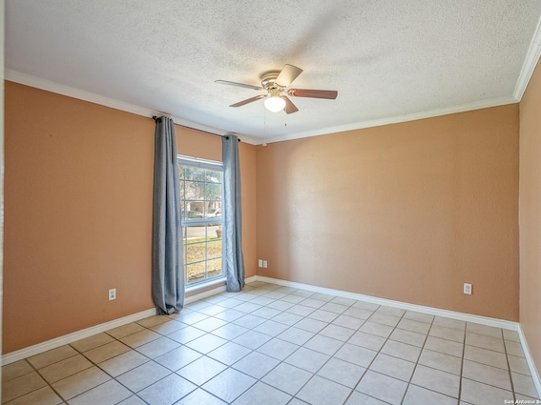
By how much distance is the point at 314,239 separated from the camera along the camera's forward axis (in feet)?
14.3

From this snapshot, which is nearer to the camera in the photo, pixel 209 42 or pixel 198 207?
pixel 209 42

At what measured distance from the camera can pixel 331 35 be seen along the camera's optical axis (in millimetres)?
1934

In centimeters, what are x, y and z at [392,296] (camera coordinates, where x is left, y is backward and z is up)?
(-160, -365, -123)

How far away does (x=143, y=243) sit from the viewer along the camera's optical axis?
3.44 meters

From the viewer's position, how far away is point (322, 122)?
3.91 meters

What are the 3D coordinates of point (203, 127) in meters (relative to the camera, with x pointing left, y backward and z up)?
(0.96, -4.14, 1.09)

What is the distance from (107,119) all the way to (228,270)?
259 cm

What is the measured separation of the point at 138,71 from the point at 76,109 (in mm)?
926

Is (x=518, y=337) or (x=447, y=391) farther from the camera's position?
(x=518, y=337)

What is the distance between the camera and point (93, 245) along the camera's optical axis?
3.03 meters

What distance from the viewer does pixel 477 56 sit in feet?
7.09

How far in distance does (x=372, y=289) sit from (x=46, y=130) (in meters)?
4.08

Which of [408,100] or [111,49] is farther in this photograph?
[408,100]

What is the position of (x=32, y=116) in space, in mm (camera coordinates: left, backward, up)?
(2139, -2649, 774)

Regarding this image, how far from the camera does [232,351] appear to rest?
2629 mm

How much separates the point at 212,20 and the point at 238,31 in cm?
18

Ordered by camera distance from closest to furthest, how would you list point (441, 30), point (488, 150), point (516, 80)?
point (441, 30) < point (516, 80) < point (488, 150)

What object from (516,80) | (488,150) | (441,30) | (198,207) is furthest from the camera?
(198,207)

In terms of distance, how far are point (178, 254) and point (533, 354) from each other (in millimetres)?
3588

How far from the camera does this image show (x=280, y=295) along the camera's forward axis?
4.18 metres

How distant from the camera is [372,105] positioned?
321 centimetres

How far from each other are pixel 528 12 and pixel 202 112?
9.99ft
